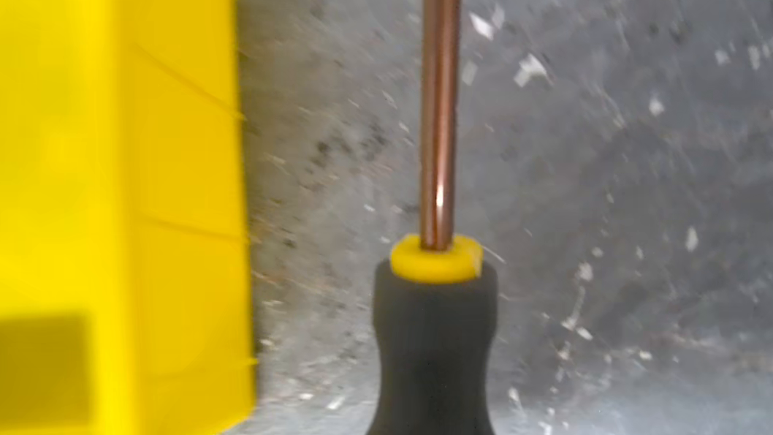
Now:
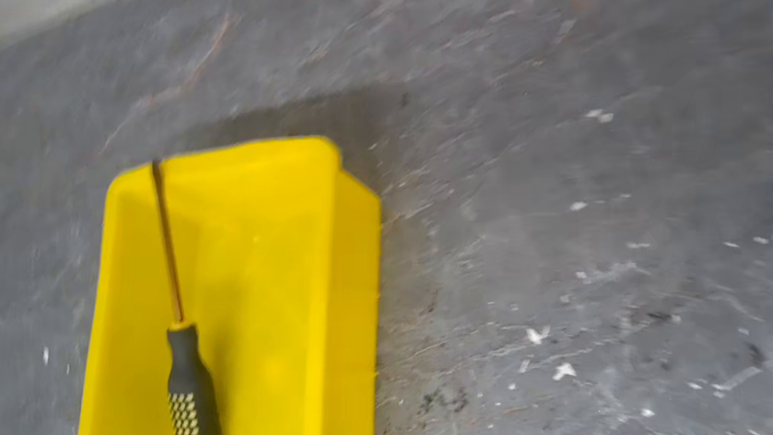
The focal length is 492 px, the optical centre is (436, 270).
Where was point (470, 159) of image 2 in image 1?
out of view
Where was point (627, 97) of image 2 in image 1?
out of view
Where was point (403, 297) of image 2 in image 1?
[268, 1]
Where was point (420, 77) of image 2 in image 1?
out of view
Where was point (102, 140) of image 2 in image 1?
out of view
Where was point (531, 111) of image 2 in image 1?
out of view
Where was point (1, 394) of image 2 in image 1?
out of view
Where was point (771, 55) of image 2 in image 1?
out of view
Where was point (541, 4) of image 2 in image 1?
out of view
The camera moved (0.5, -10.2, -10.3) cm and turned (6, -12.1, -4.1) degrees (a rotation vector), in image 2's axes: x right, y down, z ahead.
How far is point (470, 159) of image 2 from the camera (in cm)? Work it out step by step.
Match in image 1: out of view, so can't triangulate
Depth by eye ≈ 32.6 cm
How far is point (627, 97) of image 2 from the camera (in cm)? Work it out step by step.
Match in image 1: out of view, so can't triangulate
Depth by eye ≈ 29.7 cm
